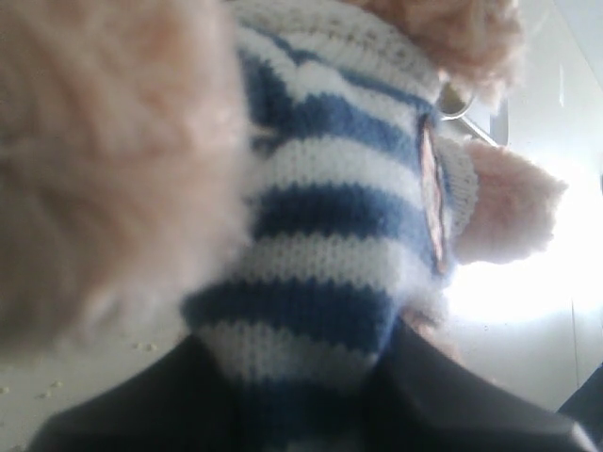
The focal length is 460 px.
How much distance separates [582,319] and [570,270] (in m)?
0.093

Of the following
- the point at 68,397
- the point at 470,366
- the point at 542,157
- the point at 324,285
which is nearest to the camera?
the point at 324,285

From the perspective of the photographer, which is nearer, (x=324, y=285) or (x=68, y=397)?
(x=324, y=285)

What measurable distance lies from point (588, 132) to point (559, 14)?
26.5 cm

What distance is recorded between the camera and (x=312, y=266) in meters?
0.081

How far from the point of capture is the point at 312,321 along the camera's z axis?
0.263 feet

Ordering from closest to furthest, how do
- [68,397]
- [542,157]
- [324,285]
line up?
1. [324,285]
2. [68,397]
3. [542,157]

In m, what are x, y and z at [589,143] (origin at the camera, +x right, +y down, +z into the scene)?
(0.636, -0.135, 1.030)

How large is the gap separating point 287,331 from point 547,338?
677 millimetres

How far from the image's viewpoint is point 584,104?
104.5 cm

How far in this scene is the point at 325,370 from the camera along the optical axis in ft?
0.266

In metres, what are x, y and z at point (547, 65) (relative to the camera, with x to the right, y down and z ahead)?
(0.437, -0.246, 0.825)

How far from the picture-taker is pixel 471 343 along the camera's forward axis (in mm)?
447

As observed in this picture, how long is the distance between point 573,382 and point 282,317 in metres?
0.801

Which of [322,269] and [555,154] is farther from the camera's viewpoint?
[555,154]

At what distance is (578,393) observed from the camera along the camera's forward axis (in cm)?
72.3

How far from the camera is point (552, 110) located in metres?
0.809

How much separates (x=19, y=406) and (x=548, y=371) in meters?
0.652

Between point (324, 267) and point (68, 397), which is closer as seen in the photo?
point (324, 267)

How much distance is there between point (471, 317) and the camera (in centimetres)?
45.6

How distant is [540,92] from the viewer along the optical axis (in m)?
0.761

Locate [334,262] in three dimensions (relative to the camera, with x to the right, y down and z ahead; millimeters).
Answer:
(6, 10, 81)

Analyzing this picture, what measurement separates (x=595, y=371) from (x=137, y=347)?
88.9 centimetres
